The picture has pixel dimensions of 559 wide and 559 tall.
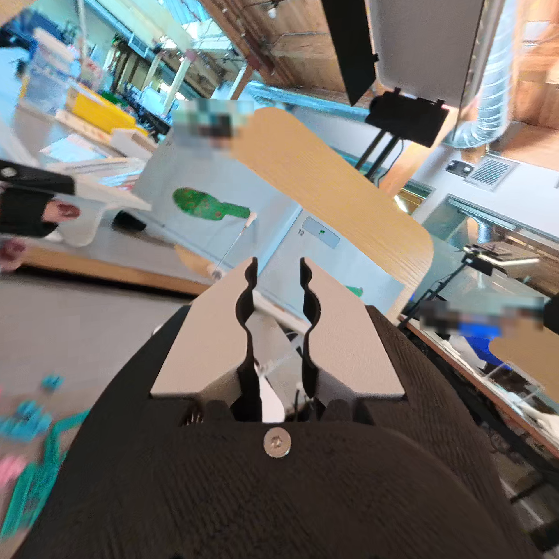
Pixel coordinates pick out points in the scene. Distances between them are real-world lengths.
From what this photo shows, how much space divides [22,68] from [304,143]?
4.943 ft

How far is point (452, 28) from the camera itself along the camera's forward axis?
0.354 meters

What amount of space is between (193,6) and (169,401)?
24.143ft

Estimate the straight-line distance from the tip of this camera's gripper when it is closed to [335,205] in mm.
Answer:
207

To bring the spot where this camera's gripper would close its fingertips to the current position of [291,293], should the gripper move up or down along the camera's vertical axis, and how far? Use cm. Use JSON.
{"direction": "down", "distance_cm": 3.2}

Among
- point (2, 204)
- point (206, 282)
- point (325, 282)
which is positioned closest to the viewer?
point (325, 282)

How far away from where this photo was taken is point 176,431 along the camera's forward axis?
0.171 feet

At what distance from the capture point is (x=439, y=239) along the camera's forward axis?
135.41 inches

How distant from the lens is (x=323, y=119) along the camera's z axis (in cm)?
482.6

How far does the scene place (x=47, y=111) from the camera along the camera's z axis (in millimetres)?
732

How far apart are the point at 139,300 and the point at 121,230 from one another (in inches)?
6.49

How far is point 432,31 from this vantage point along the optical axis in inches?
14.80

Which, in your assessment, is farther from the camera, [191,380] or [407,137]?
[407,137]

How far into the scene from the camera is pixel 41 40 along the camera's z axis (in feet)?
2.063

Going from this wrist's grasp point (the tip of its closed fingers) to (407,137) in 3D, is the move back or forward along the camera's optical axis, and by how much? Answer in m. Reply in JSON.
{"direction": "forward", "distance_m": 0.365}

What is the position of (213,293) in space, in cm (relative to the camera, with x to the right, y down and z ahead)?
(-2.9, 0.6, 10.2)

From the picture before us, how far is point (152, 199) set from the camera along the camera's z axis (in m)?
0.287

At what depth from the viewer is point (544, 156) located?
9.045 ft

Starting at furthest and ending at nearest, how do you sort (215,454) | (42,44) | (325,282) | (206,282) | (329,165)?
(42,44) → (206,282) → (329,165) → (325,282) → (215,454)

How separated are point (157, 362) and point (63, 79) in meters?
1.082

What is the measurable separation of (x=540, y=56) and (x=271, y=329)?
3.308 metres

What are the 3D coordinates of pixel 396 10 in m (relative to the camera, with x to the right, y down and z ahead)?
(0.192, -0.444, 0.386)

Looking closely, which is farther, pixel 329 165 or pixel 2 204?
pixel 329 165

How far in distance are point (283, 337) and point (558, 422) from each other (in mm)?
1538

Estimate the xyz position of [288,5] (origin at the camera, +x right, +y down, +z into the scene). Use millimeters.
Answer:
(144, -4436, 3799)

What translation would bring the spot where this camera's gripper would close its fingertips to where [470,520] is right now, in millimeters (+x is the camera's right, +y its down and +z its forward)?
(33, 55, -113)

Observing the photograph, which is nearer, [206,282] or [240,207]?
[240,207]
